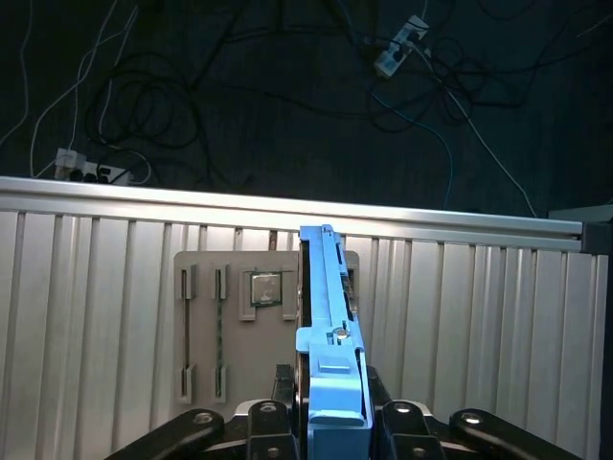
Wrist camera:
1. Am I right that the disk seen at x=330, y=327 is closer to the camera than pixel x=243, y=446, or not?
no
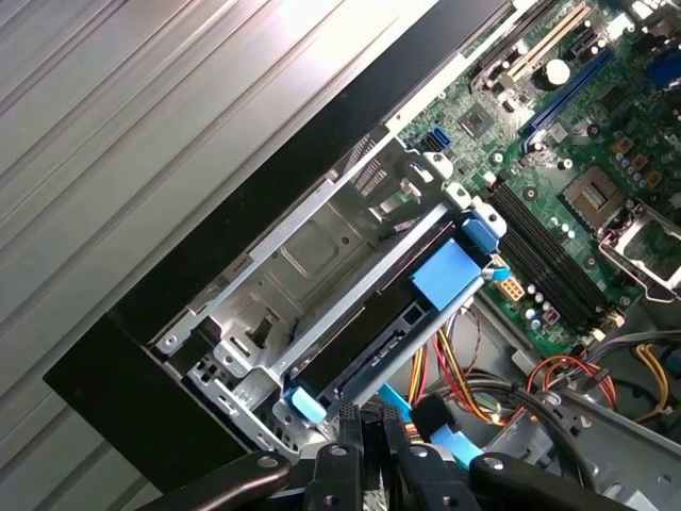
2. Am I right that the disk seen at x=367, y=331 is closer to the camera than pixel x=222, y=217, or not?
no
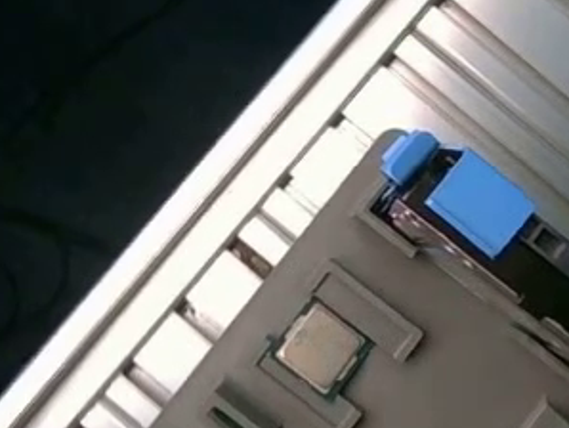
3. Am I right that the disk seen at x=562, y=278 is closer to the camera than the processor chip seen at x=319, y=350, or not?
yes
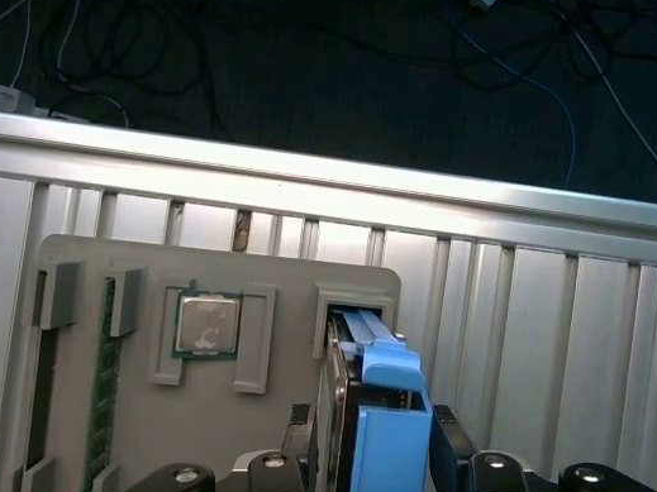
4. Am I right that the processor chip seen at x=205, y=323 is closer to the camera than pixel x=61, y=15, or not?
yes
